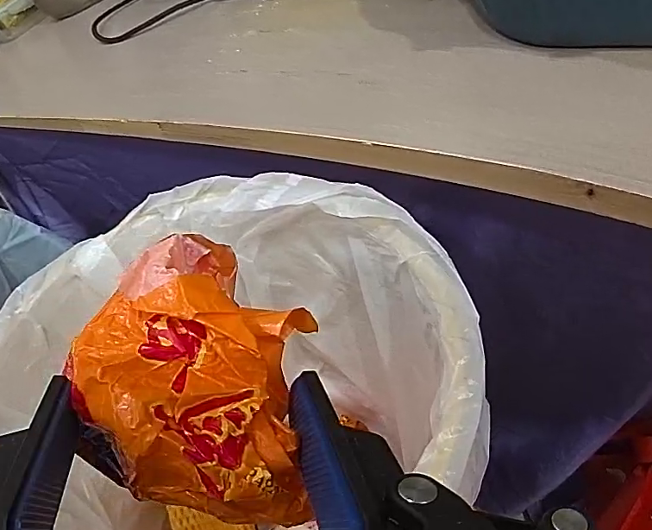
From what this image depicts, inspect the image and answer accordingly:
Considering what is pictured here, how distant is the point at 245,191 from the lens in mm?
273

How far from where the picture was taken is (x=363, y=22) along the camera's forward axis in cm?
37.1

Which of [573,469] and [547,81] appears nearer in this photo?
[547,81]

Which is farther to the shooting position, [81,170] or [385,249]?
[81,170]

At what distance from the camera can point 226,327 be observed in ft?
0.377

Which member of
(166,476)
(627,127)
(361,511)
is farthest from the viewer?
(627,127)

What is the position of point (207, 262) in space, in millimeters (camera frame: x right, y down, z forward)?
(-29, -1, 128)

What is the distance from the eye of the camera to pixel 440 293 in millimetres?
205

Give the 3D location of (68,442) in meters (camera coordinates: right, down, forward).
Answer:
(-0.051, 0.037, 0.097)

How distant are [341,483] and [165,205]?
0.237 m

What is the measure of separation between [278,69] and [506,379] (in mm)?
353

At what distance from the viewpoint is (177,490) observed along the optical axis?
103 millimetres

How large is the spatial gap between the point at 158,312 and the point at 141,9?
0.608m

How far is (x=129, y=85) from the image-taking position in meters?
0.421

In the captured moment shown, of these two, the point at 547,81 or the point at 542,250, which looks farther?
the point at 542,250

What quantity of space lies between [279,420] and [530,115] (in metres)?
0.209

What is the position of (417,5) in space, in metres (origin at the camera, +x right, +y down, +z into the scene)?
(0.079, -0.191, 0.368)

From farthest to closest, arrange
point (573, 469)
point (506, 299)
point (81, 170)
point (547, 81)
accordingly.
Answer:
point (81, 170) > point (573, 469) > point (506, 299) > point (547, 81)

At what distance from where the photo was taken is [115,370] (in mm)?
106

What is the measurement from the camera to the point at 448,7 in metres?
0.354

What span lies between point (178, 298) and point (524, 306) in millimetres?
357

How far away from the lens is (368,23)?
1.198ft

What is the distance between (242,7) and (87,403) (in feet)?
1.516
